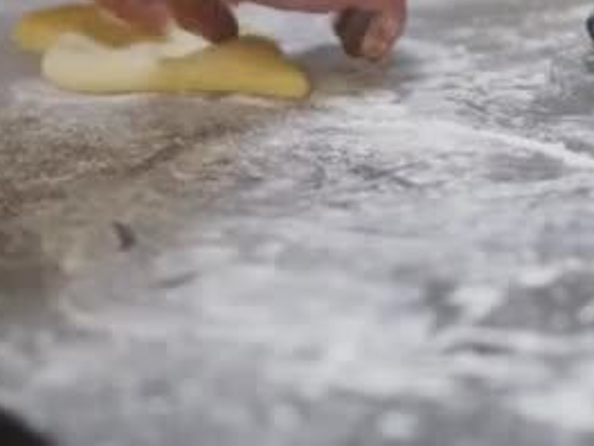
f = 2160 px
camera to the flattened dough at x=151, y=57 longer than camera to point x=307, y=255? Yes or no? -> Yes.
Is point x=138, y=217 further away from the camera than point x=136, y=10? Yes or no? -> No.
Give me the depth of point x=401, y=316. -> 75.0 cm.
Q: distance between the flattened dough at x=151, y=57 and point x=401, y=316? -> 31.1 cm.
